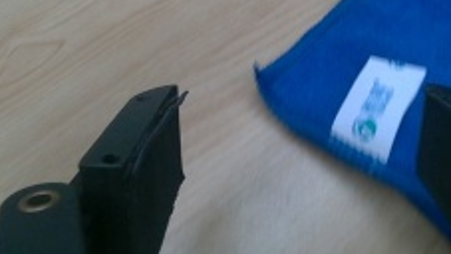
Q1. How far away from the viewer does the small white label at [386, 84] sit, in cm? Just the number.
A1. 15.6

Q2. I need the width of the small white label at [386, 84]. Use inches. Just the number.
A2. 0.8

